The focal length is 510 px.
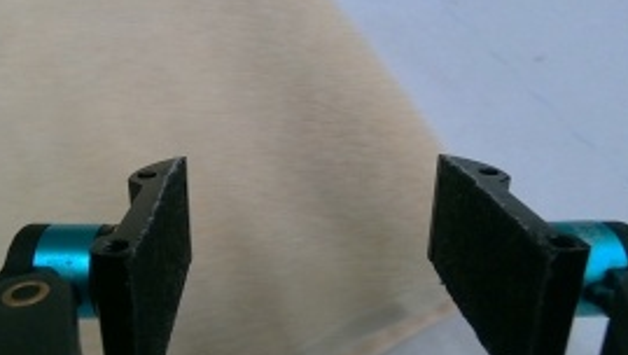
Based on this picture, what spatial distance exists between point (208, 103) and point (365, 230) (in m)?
0.066

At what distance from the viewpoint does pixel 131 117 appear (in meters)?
0.163

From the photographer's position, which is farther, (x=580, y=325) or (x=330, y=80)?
(x=330, y=80)

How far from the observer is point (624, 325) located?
0.068 meters

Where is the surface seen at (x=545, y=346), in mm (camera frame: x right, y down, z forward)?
(33, 24, 76)

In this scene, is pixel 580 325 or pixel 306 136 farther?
pixel 306 136

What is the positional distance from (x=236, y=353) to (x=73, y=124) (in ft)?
0.301

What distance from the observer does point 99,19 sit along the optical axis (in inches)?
7.15

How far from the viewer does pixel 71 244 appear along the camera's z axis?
0.245 feet

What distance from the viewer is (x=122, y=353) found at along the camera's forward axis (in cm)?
7.0

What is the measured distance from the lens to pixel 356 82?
17.7 cm

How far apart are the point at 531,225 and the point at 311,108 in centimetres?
10.2

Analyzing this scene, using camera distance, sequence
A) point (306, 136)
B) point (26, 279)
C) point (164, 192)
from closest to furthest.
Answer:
point (26, 279) < point (164, 192) < point (306, 136)

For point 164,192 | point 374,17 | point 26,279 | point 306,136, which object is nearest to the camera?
point 26,279

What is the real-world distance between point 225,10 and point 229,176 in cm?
7.0

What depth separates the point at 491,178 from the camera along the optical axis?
0.310ft

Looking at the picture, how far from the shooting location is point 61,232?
0.252ft

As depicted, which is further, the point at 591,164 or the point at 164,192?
the point at 591,164

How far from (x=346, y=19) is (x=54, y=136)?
0.366ft

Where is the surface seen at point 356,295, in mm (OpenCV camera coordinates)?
(11, 33, 144)

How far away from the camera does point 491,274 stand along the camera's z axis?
3.40 inches

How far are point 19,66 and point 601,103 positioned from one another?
20.3 cm

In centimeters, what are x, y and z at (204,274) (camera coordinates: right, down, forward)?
(-3.1, 2.8, 14.2)
